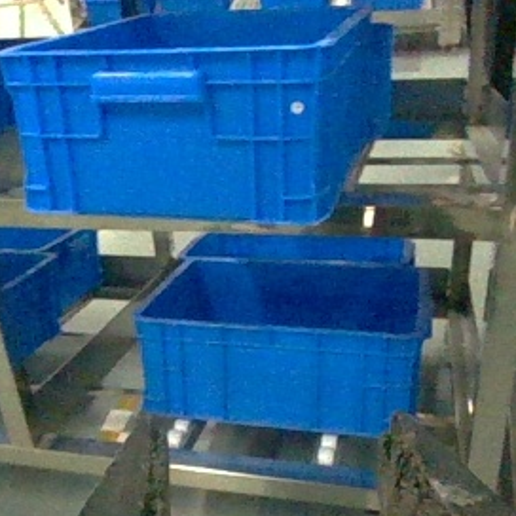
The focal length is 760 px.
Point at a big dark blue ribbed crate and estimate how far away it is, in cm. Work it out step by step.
Pixel: (230, 331)
Edge pixels: (142, 341), (420, 352)
Size in pixels = sqrt((420 - 142)^2 + (352 - 341)^2) = 278 px
Physical size: about 40.8 cm
Depth = focal length * physical size / size in pixels = 760 * 40.8 / 278 = 111.5 cm
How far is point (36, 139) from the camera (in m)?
0.777
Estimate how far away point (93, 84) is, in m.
0.709
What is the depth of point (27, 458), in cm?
118.9
